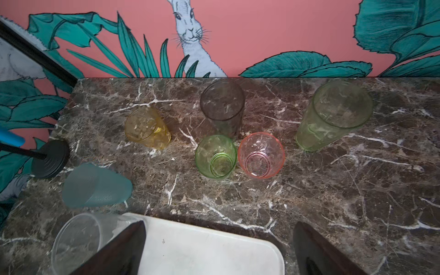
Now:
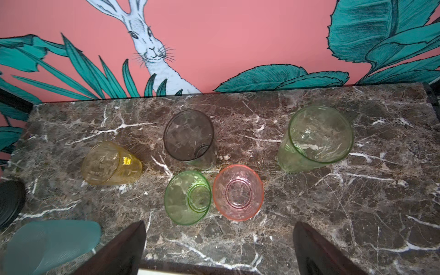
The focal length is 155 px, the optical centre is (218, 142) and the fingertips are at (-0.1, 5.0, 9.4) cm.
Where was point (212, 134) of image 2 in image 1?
[242, 103]
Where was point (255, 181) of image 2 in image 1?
[275, 153]
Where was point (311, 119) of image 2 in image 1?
[334, 94]
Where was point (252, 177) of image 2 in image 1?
[274, 148]
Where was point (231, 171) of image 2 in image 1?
[256, 139]
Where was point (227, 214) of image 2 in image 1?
[246, 181]
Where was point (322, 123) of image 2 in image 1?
[345, 98]
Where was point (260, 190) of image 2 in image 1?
[280, 160]
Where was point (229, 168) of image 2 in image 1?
[254, 136]
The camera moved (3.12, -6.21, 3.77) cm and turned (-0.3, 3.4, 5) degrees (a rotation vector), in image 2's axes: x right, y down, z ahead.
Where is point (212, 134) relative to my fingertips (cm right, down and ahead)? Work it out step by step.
In image 1: (242, 103)
Lens distortion: small
Corrected for the turn = (242, 103) rotated by (0.3, -3.4, -5) degrees = (229, 101)
Parallax in y = 101 − 134 = -33 px
Pixels from centre = 101 − 142 = -41 px
Depth = (focal length × move down − pixels from centre × move ahead) / parallax = (155 × (-6.21) − (-41) × 3.77) / (-33) = (-962.55 − (-154.57)) / (-33) = -807.98 / (-33) = 24.5 cm
Right of the camera = (x − centre x) × depth / focal length = (212 − 218) × 24.5 / 155 = -0.9 cm
Down from the camera = (y − centre y) × depth / focal length = (134 − 142) × 24.5 / 155 = -1.3 cm
From the fingertips = (right, down, depth) − fingertips = (-0.9, -1.3, 24.5) − (-0.1, 5.0, 9.4) = (-0.8, -6.3, 15.1) cm
Between the fingers? no
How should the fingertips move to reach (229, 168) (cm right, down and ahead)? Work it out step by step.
In image 1: (254, 136)
Lens distortion: small
Corrected for the turn = (254, 136) rotated by (0.3, -3.4, -5) degrees = (244, 133)
Parallax in y = 133 − 168 = -35 px
Pixels from centre = 133 − 142 = -9 px
Depth = (focal length × move down − pixels from centre × move ahead) / parallax = (155 × (-6.21) − (-9) × 3.77) / (-35) = (-962.55 − (-33.93)) / (-35) = -928.62 / (-35) = 26.5 cm
Right of the camera ≈ 1.9 cm
Down from the camera ≈ 4.2 cm
From the fingertips = (right, down, depth) − fingertips = (1.9, 4.2, 26.5) − (-0.1, 5.0, 9.4) = (2.0, -0.8, 17.1) cm
Between the fingers? no
